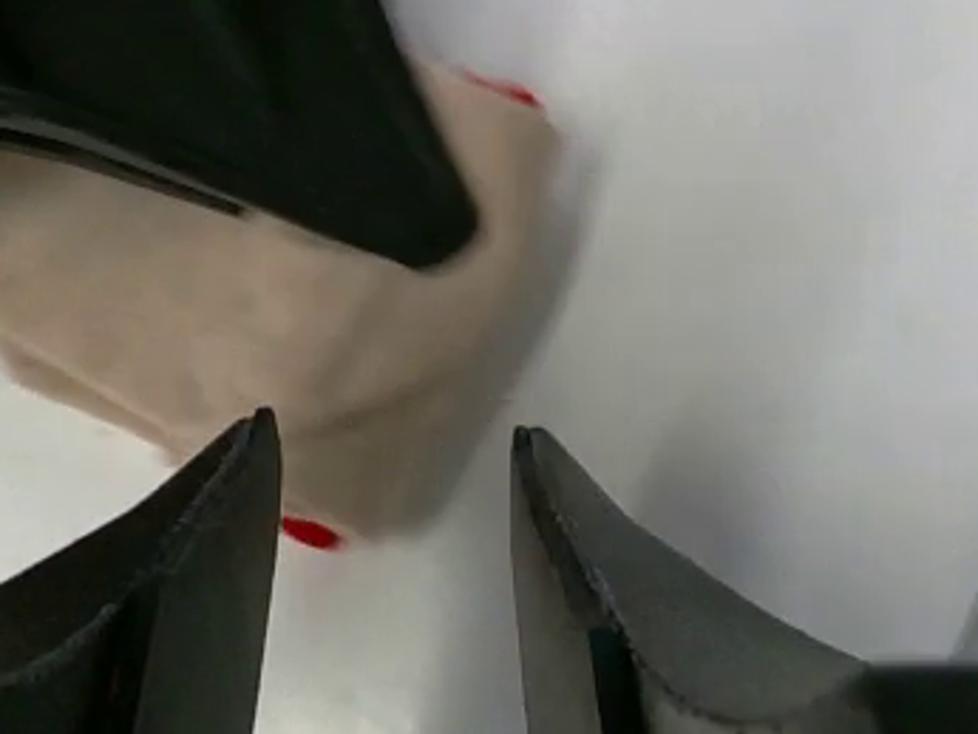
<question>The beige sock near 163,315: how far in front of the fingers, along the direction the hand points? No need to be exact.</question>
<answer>5 centimeters</answer>
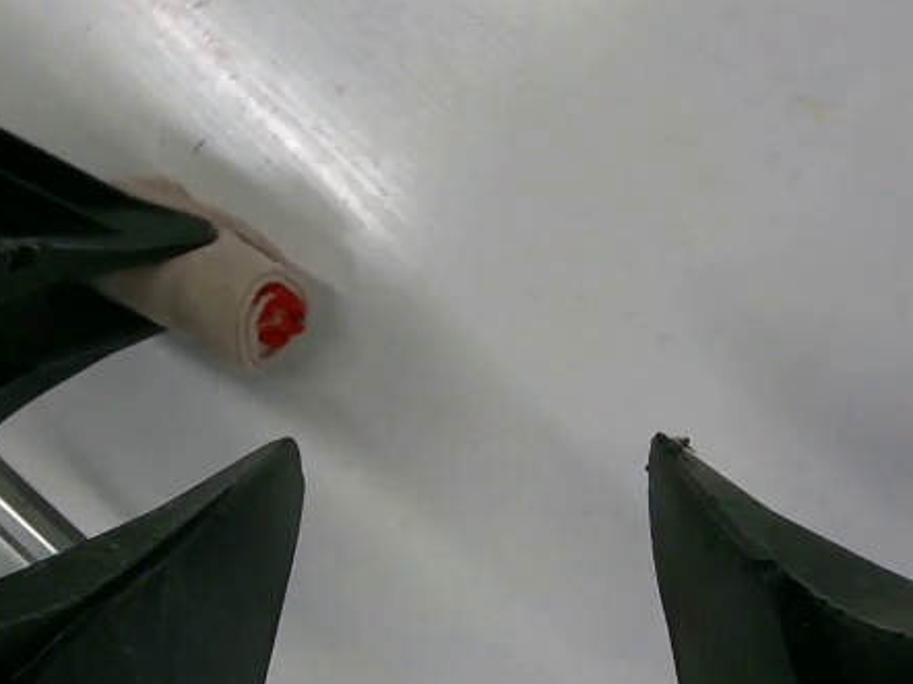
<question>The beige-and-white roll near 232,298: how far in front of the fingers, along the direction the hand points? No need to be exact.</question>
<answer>11 centimeters</answer>
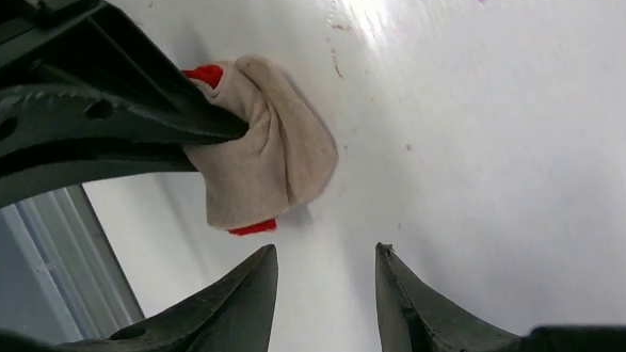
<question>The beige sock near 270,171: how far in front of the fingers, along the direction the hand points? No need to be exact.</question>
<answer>6 centimeters</answer>
